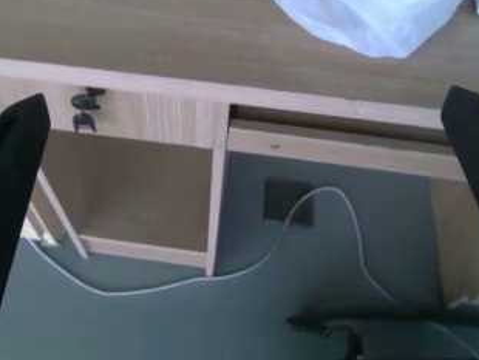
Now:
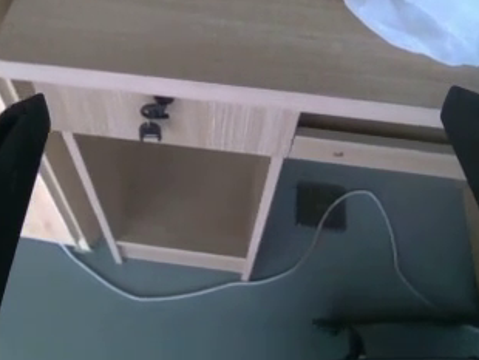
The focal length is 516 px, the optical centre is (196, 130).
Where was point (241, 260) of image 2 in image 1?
[203, 254]
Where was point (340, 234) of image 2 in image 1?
[308, 230]
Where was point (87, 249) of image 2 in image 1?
[53, 243]
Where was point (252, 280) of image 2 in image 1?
[216, 275]
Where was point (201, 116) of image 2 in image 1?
[134, 107]
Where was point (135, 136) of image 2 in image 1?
[70, 127]
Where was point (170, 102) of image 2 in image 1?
[102, 93]
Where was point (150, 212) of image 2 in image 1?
[114, 207]
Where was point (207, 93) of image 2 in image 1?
[133, 83]
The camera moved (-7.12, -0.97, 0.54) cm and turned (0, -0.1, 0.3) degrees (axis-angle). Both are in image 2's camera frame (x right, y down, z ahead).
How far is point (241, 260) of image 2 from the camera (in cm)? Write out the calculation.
In image 1: (203, 254)
Lens distortion: small
Without the rotation = (203, 254) rotated by (0, 0.1, -0.3) degrees = (205, 254)
Shift in x = 205 - 241 = -36 px
Pixels from centre = 205 - 196 = 9 px
Depth = (focal length × move right - pixels from centre × move ahead) / shift = (516 × (-7.12) - 9 × 0.54) / (-36) = (-3673.92 - 4.86) / (-36) = -3678.78 / (-36) = 102.2 cm
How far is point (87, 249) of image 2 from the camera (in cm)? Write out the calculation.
In image 1: (53, 243)
Lens distortion: small
Without the rotation = (53, 243) rotated by (0, 0.1, -0.3) degrees = (55, 244)
Shift in x = 55 - 87 = -32 px
Pixels from centre = 55 - 196 = -141 px
Depth = (focal length × move right - pixels from centre × move ahead) / shift = (516 × (-7.12) - (-141) × 0.54) / (-32) = (-3673.92 - (-76.14)) / (-32) = -3597.78 / (-32) = 112.4 cm
